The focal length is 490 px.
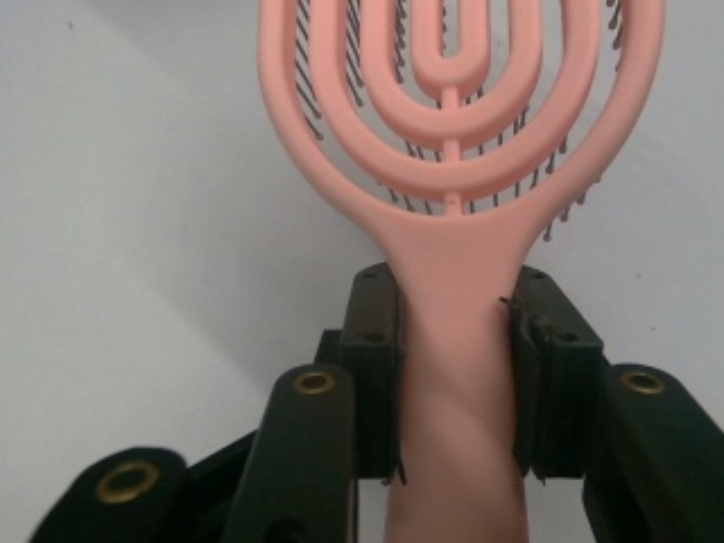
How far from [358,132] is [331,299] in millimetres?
77

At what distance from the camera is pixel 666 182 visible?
0.187 meters

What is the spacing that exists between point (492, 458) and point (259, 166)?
0.133 meters

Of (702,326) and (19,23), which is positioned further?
(19,23)

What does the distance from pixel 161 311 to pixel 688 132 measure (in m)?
0.220

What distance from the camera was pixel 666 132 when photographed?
200 mm

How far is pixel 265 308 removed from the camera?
6.11 inches

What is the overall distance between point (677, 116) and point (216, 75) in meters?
0.196

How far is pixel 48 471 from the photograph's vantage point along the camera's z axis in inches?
5.24

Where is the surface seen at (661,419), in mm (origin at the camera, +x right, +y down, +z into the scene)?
(38, 19, 59)

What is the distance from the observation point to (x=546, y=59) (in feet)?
0.706

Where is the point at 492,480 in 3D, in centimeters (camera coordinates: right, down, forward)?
(2.1, 3.4, 7.9)

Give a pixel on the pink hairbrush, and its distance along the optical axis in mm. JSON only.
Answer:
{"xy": [460, 148], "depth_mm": 89}

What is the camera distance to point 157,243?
0.163 meters

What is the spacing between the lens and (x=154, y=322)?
0.497 ft

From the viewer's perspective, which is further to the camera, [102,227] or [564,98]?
[102,227]

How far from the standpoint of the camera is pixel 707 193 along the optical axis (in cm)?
18.6

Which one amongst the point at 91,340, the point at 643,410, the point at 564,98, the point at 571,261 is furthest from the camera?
the point at 571,261
